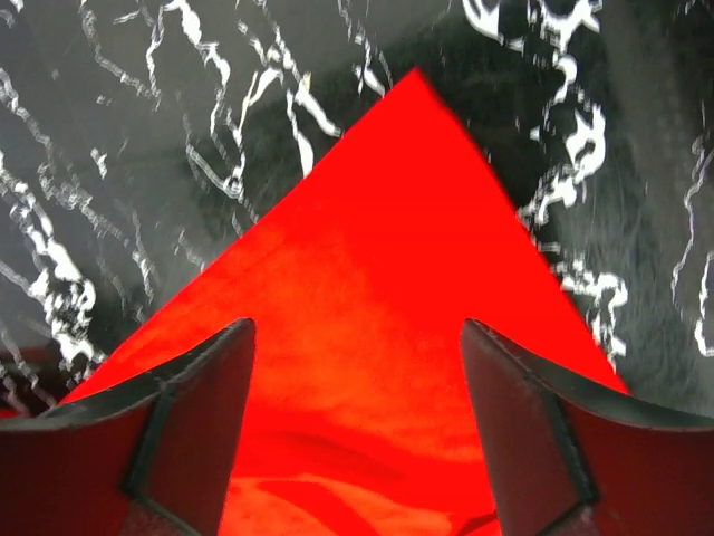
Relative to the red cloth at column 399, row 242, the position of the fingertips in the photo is lower.
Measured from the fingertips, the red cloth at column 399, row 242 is 91 millimetres away.
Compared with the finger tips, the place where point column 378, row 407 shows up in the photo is lower.
